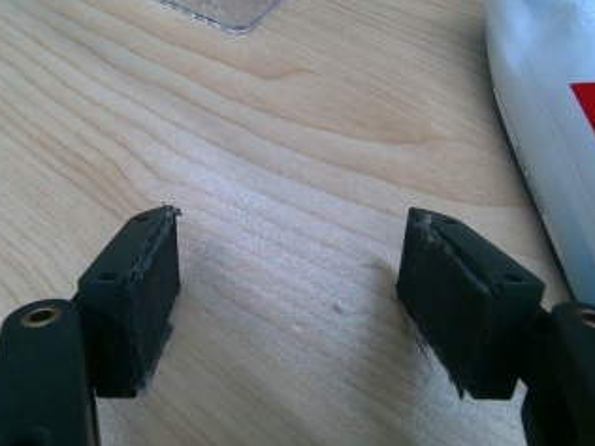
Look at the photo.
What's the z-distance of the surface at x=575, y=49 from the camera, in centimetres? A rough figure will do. 12
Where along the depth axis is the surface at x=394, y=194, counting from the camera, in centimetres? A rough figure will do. 12
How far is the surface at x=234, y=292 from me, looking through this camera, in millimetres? 105
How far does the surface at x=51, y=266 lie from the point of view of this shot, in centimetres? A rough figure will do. 10
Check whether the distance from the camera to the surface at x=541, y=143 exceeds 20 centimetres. no
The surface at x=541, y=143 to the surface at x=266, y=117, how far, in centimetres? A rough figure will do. 8
